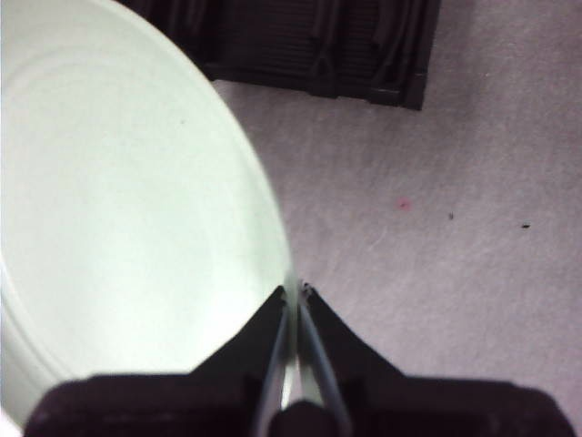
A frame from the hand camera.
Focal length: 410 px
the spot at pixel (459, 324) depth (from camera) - 33 cm
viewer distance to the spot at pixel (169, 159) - 15 cm
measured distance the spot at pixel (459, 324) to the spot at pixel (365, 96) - 20 cm
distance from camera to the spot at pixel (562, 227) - 31 cm
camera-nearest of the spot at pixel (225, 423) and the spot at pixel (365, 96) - the spot at pixel (225, 423)
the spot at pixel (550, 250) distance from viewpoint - 31 cm
